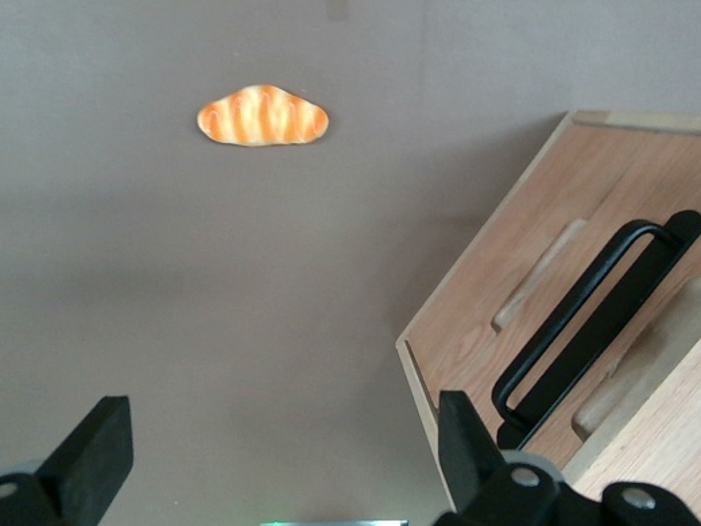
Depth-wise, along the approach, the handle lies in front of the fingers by 19 cm.
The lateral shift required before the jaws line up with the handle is 20 cm right.
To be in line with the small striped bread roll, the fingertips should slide 4 cm left.
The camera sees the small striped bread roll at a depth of 53 cm.
